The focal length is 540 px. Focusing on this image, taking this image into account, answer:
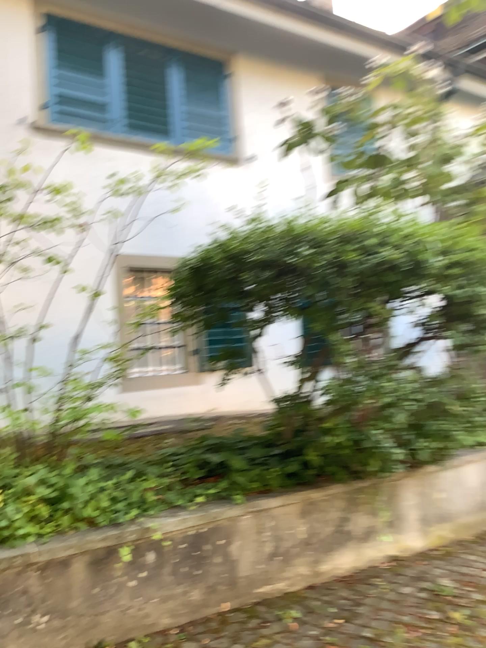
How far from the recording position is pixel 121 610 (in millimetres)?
2383

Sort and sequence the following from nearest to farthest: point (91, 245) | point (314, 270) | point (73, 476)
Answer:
point (314, 270) < point (73, 476) < point (91, 245)

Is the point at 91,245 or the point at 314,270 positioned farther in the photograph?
the point at 91,245

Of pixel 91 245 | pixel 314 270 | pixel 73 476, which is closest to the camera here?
pixel 314 270

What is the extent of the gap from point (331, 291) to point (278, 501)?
3.87 feet

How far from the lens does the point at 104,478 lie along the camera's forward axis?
284 cm

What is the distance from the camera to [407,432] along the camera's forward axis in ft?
9.59

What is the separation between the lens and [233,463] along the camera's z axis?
3123mm

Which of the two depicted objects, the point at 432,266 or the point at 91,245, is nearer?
the point at 432,266

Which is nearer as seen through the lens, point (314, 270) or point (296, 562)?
point (314, 270)

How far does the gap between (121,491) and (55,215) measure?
1.40 metres

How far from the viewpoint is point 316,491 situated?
304cm

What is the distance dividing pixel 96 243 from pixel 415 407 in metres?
2.00

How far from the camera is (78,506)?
97.5 inches

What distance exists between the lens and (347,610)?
8.57 feet

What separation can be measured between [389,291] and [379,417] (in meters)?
0.69

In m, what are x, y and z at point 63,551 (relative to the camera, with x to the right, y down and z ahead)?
(-0.75, 0.99, 2.26)

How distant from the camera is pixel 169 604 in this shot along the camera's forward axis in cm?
251

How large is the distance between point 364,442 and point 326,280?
0.88 m

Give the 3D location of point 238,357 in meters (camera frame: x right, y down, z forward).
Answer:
(-0.03, 0.26, 3.47)

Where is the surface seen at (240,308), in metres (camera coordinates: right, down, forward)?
(-0.01, -0.04, 2.90)

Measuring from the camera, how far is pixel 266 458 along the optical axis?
322cm

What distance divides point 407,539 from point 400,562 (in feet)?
0.77
